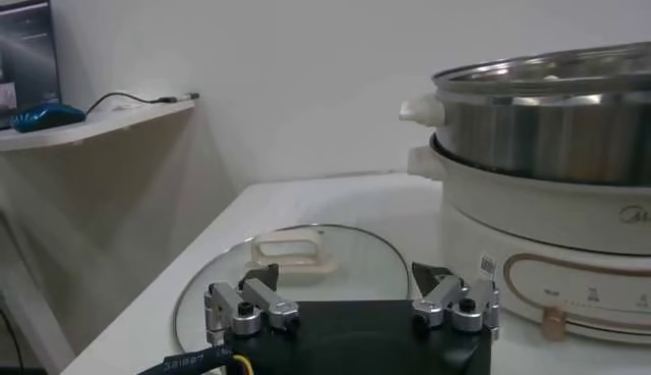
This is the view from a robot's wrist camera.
[request] Give an estimate of the distance between the spot at pixel (211, 210) and the spot at pixel (596, 96).
[A] 66 in
[B] 31 in
[reply] B
[request] Give an estimate of the distance between the spot at pixel (402, 96) and the spot at pixel (279, 202).
[A] 13 in
[B] 1 in
[C] 6 in
[D] 3 in
[reply] A
[request] Give an estimate of the distance between the spot at pixel (153, 54) and the spot at pixel (225, 258).
[A] 11 in
[B] 20 in
[reply] B
[request] Next: the spot at pixel (596, 96) or the spot at pixel (211, 210), which is closer to the camera?
[A] the spot at pixel (596, 96)
[B] the spot at pixel (211, 210)
[reply] A
